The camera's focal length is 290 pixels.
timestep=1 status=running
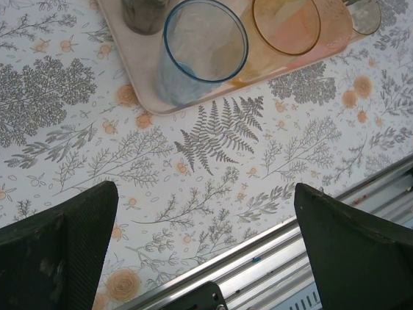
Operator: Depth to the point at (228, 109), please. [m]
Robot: 0.423 m
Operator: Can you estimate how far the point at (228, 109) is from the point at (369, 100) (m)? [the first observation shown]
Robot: 0.273 m
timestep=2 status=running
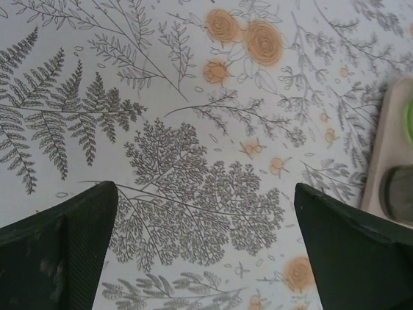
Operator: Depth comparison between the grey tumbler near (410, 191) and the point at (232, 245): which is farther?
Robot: the grey tumbler near (410, 191)
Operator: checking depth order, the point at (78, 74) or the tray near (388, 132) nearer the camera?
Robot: the point at (78, 74)
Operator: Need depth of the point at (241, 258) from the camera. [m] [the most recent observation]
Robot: 0.231 m
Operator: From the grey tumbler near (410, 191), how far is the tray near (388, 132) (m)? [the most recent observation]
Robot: 0.069 m
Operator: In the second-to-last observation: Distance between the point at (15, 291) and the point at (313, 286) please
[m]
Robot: 0.461 m
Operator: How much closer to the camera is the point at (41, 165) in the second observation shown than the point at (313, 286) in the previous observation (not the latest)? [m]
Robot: 0.268 m
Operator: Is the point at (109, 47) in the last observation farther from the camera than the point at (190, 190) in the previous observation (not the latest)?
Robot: no
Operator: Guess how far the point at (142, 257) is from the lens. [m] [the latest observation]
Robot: 0.199 m
